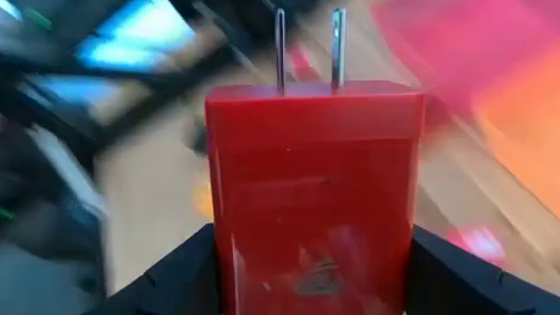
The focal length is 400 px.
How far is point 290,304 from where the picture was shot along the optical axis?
0.089m

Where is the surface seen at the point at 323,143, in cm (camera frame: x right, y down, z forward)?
(0.9, -0.3, 8.0)

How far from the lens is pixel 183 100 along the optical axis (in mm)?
662

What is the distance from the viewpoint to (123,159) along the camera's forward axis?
2.156ft

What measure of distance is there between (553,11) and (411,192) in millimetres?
493

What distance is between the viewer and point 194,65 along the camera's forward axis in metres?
0.667

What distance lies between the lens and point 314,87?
0.302 ft

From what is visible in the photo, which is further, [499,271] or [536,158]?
[536,158]

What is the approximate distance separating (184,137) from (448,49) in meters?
0.392

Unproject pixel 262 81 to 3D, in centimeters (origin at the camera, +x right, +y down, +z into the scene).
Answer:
(-2.6, -11.6, 60.6)

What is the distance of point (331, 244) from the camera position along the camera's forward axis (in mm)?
87

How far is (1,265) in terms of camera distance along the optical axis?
2067mm

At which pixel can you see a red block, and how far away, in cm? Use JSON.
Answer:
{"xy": [311, 199], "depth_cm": 8.3}

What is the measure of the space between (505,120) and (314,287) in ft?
1.292

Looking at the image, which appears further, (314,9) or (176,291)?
(314,9)

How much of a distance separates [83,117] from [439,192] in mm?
569

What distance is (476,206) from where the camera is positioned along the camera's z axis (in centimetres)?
37.9

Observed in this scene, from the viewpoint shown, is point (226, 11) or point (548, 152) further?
point (226, 11)
